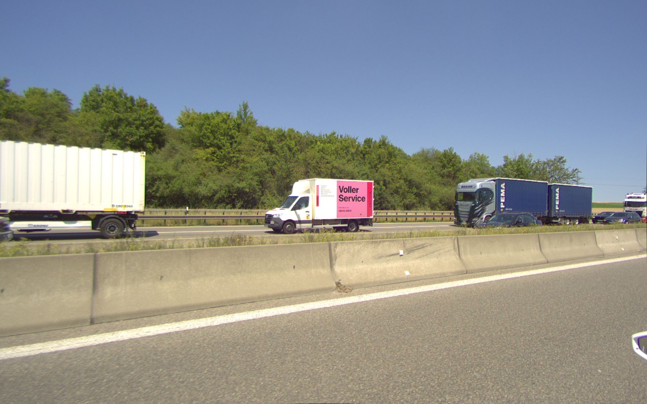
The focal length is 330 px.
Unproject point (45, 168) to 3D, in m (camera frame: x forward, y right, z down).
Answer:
(13.44, -11.36, -1.42)

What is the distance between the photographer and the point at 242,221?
25643 millimetres

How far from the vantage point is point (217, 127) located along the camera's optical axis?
132ft

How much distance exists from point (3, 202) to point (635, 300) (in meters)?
19.1

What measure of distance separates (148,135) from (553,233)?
39723 millimetres

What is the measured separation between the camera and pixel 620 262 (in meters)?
9.14

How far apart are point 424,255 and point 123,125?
3833 cm

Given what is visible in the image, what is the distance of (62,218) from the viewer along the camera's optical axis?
51.3 feet

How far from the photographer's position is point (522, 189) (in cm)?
2985

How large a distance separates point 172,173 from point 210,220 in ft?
27.3

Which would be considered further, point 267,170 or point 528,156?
point 528,156

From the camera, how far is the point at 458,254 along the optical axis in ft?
25.5

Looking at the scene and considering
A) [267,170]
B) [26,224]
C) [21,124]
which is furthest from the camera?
[267,170]

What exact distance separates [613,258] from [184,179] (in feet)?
109

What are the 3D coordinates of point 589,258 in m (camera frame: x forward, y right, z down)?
(9.78, 7.78, 1.54)

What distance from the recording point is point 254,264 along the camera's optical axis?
209 inches

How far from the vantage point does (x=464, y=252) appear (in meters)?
7.85

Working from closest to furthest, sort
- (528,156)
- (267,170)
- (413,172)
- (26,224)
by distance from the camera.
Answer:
(26,224), (267,170), (413,172), (528,156)

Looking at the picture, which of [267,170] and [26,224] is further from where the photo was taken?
[267,170]

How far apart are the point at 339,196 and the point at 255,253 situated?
15.1 m

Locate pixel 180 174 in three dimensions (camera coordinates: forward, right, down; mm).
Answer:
(33710, -14821, -2921)

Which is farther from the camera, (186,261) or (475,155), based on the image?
(475,155)

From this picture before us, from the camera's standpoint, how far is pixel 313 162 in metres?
43.1
